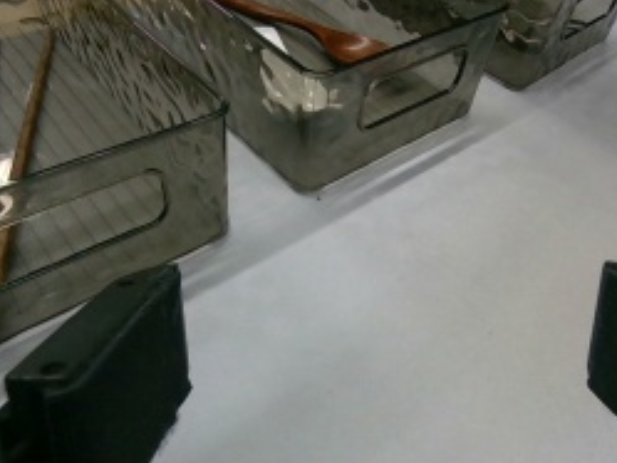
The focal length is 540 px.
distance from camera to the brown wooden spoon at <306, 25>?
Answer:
~403 millimeters
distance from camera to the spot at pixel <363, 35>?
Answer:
~387 millimeters
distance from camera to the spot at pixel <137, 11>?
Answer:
~365 millimeters
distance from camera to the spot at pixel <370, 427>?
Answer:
~214 millimeters
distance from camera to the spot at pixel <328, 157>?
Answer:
~291 millimeters
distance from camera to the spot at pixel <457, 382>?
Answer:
~230 millimeters
